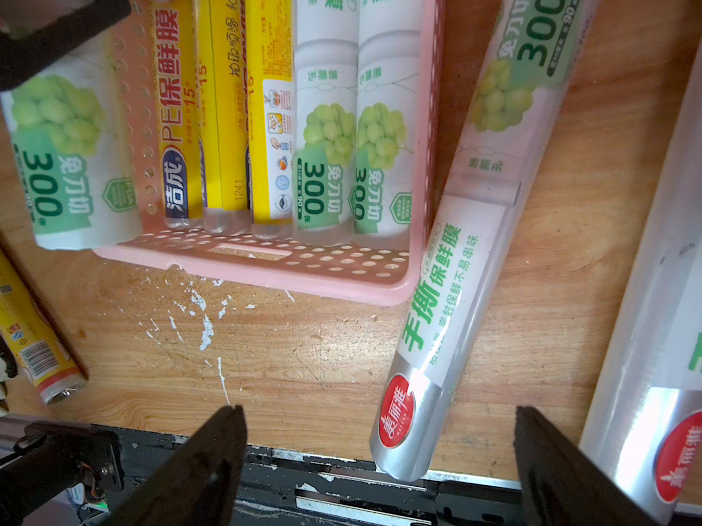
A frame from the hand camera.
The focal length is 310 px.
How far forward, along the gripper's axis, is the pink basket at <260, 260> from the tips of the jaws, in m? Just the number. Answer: 0.110
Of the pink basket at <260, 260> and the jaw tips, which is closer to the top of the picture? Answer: the pink basket at <260, 260>
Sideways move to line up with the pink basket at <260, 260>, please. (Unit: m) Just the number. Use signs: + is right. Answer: -0.079
